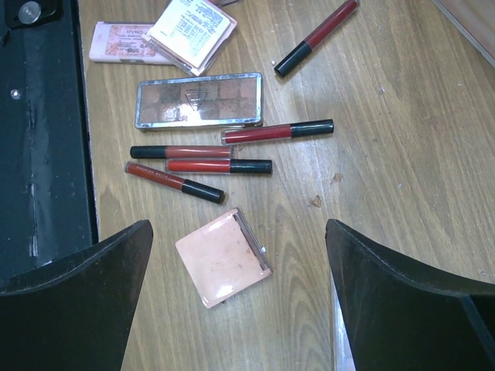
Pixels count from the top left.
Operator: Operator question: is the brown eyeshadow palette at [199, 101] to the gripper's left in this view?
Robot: Yes.
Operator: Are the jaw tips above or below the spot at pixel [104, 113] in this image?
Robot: Below.
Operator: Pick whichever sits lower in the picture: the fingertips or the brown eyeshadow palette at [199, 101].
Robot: The fingertips.
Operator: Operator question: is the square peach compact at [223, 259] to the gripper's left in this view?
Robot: Yes.
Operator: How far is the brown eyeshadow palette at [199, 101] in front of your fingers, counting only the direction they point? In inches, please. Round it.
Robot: Approximately 7 inches.
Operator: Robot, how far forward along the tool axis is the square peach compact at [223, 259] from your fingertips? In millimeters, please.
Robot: Approximately 44 millimeters.
